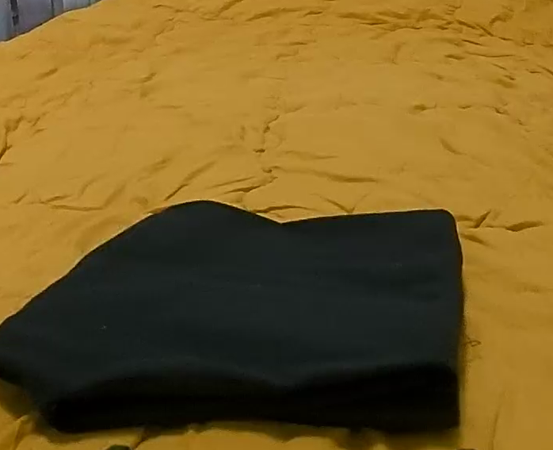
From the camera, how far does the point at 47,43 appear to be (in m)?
1.15

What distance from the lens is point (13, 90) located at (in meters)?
0.93

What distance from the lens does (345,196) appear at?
1.810ft

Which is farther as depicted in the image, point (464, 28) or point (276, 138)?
point (464, 28)

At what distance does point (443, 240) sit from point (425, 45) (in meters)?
0.91

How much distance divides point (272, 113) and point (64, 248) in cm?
39.8

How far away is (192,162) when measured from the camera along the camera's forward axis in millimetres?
636

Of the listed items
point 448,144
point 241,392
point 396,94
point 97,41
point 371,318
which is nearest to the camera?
point 241,392

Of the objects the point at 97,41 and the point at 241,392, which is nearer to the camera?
the point at 241,392

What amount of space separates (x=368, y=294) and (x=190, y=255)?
0.13 m

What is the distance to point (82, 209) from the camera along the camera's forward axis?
1.800 feet

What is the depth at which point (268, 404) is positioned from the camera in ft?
0.83

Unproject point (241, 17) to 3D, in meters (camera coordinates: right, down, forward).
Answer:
(-0.087, -0.514, 1.406)

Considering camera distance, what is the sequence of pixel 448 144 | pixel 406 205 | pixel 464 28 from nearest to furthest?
pixel 406 205 < pixel 448 144 < pixel 464 28

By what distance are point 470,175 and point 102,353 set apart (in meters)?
0.43

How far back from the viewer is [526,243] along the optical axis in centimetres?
46.1

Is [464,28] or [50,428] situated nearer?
[50,428]

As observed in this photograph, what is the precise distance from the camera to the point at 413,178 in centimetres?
58.2

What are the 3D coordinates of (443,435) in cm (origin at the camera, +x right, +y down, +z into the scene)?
(7.6, 9.3, 25.0)

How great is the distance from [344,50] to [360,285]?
2.874 ft

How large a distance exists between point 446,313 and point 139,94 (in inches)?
27.82

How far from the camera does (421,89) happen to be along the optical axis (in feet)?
2.85

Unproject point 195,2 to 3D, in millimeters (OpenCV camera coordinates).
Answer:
(-206, -569, 1438)
